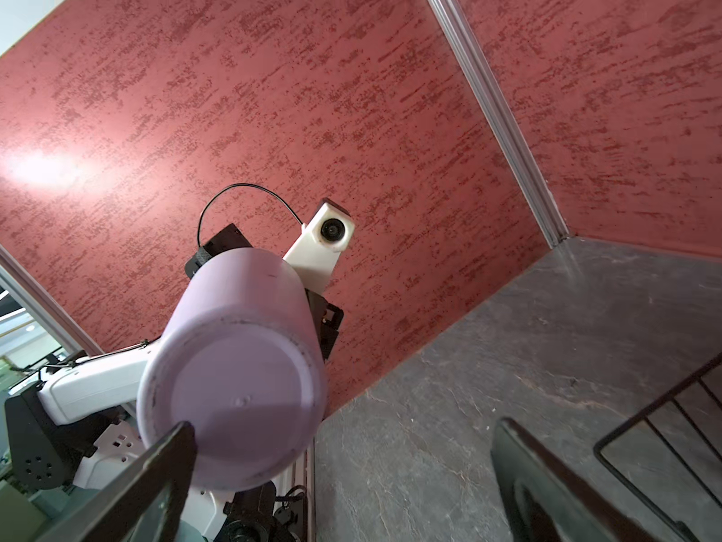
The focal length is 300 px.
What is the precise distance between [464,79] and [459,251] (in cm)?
35.4

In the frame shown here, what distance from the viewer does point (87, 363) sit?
0.354 m

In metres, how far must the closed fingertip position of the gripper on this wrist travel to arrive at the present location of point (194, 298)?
0.070

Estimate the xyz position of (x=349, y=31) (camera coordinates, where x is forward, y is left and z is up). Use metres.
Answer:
(0.607, 0.027, 0.456)

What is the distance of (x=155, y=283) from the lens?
0.645 meters

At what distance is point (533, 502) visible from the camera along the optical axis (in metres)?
0.083

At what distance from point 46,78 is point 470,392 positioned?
955 mm

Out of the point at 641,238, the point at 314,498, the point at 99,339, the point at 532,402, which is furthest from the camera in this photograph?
the point at 99,339

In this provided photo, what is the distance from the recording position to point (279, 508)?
1.815ft

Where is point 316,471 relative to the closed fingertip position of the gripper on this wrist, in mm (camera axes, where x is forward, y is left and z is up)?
(504, 82, -318)

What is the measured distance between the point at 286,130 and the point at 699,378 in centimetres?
66.6

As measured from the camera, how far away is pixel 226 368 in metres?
0.096

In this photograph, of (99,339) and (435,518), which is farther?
(99,339)

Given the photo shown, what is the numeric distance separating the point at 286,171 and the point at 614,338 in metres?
0.627

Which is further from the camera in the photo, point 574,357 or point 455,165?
point 455,165

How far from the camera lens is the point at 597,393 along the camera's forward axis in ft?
1.383

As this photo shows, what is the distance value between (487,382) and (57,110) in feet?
3.058

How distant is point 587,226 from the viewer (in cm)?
69.3

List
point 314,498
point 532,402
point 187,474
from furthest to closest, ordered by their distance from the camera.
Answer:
point 314,498
point 532,402
point 187,474

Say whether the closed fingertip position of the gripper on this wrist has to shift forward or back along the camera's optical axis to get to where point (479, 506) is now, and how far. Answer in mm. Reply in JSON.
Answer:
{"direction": "forward", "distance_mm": 299}

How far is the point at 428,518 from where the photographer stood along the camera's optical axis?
41.7 centimetres

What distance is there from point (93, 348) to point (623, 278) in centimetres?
105.0

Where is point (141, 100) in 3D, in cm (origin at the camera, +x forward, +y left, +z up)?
(56.8, 43.9, 31.8)

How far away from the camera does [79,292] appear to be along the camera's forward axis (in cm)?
62.3

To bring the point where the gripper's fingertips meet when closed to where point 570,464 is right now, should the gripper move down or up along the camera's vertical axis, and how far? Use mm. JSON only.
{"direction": "down", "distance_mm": 161}

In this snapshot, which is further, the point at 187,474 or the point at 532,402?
the point at 532,402

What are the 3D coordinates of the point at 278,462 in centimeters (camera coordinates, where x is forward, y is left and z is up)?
(10.5, 2.9, -6.2)
